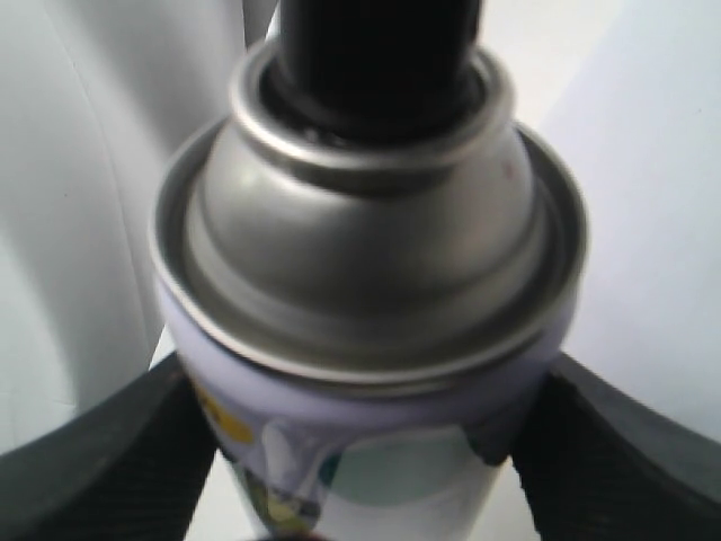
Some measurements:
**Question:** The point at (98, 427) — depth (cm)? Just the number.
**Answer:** 7.9

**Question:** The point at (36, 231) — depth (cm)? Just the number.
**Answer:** 72.9

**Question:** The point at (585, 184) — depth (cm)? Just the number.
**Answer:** 19.4

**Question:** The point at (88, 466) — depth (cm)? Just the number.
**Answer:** 7.1

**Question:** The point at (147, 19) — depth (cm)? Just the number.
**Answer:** 62.3

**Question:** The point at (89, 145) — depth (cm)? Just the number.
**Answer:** 68.8

